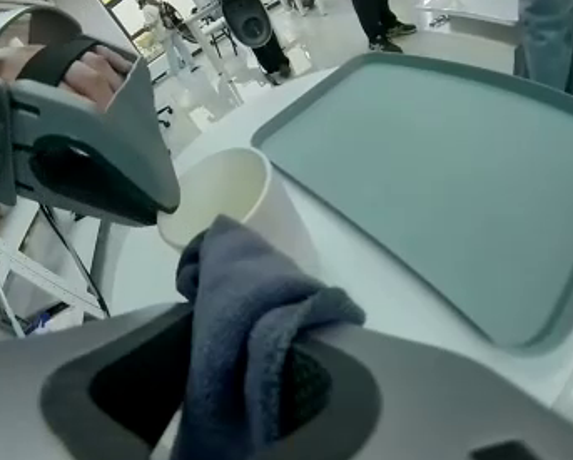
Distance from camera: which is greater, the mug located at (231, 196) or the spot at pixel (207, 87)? the spot at pixel (207, 87)
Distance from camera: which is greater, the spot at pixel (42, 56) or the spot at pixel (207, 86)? the spot at pixel (207, 86)
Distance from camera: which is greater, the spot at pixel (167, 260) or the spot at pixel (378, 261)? the spot at pixel (167, 260)
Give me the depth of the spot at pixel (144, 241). around 11.3 in
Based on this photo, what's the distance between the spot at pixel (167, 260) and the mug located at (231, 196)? around 5.2 in
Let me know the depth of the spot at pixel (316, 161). around 10.4 in
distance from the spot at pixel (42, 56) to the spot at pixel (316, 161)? around 9.8 in
